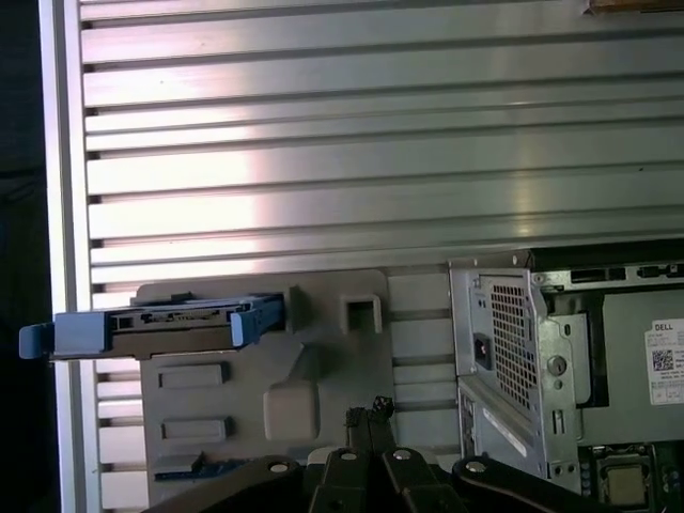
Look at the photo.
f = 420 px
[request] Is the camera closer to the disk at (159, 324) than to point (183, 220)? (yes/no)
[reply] yes
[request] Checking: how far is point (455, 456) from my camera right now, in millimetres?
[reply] 364 mm
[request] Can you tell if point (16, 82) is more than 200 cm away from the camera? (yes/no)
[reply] no
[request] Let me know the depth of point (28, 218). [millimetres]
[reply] 1177 mm
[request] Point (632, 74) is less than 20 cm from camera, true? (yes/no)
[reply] no
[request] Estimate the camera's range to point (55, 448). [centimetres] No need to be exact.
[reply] 117 cm
